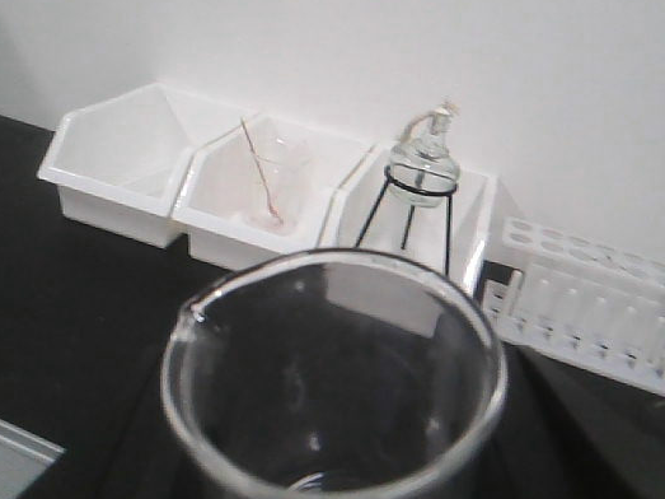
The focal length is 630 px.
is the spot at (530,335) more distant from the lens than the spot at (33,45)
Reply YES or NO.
NO

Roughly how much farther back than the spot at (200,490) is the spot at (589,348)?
About 57.4 centimeters

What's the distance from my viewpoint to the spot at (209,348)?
About 11.0 centimeters

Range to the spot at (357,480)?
About 12.2 centimeters

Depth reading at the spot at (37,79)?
About 91.7 centimeters

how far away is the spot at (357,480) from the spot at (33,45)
About 94.6 centimeters

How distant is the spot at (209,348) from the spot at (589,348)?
About 62.8 centimeters

